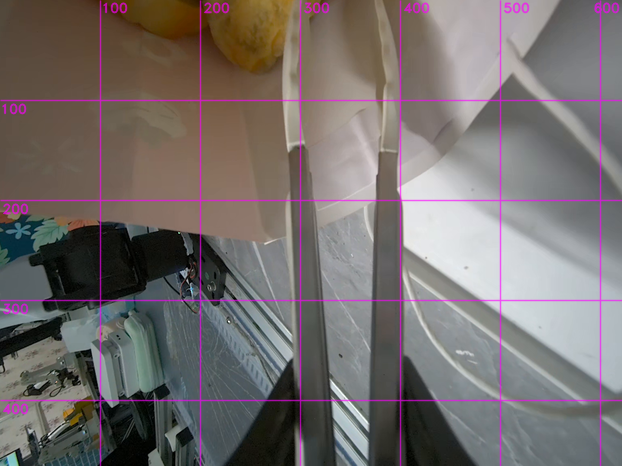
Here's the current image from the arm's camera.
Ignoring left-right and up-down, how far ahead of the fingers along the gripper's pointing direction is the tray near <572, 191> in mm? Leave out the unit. 57
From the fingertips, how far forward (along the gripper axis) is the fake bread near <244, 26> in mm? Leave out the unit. 110
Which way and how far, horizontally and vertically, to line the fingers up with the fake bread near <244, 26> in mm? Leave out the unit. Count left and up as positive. (+53, +107)
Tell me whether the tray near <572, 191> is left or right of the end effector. right
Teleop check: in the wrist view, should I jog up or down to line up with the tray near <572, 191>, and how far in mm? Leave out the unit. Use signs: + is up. +39
